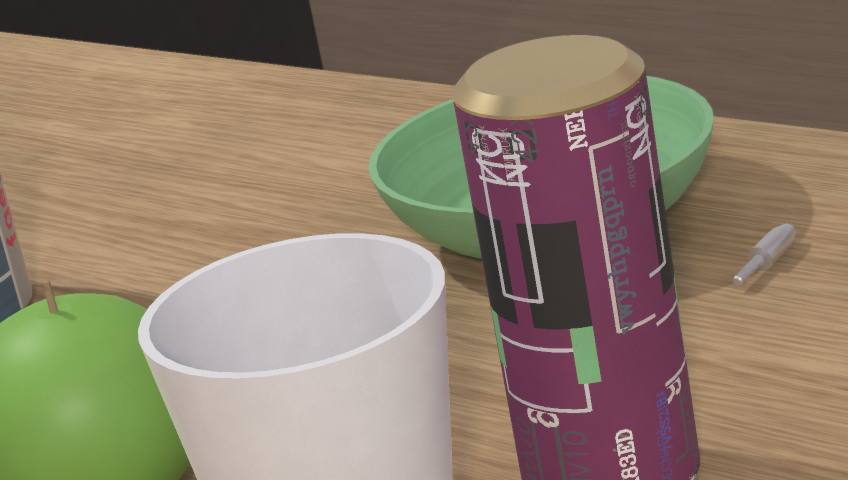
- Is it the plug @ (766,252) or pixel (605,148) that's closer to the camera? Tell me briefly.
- Looks like pixel (605,148).
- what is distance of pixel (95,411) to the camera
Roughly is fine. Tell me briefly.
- 627 millimeters.
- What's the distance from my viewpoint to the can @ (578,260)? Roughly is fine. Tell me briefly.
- About 577 millimeters.
